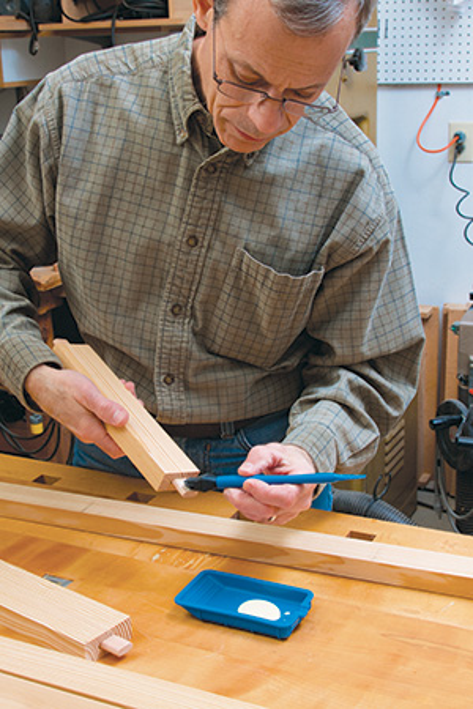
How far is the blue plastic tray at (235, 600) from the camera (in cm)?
94.4
